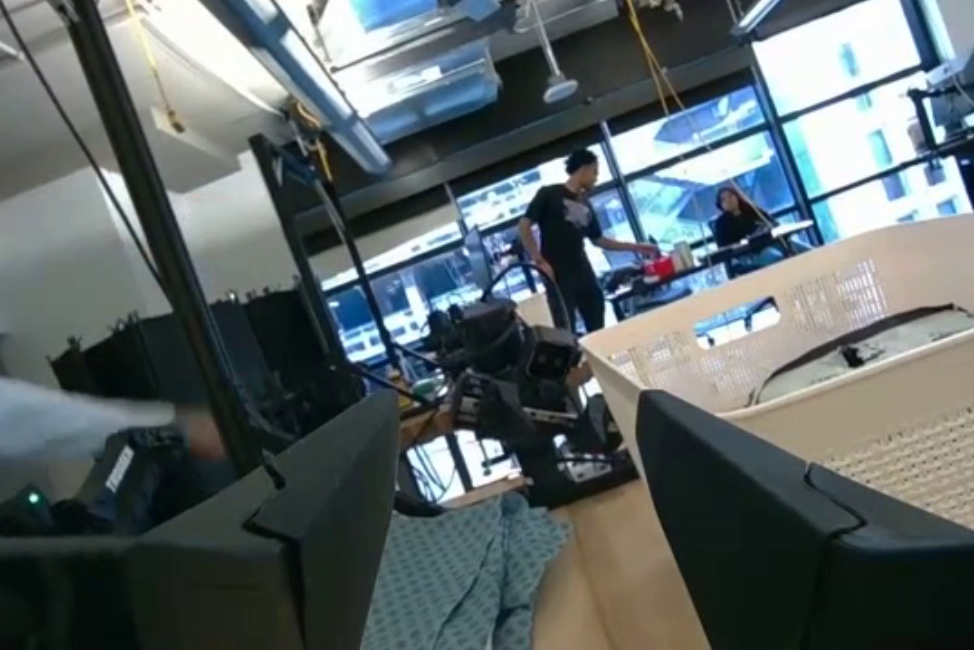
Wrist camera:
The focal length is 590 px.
> Do you need to move left to be aligned with the white bin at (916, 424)?
(A) No (B) Yes
(A)
> Teleop check: in the wrist view, should I jog up or down to line up with the white bin, and how far?
(A) 2 in down (B) 2 in up
(A)
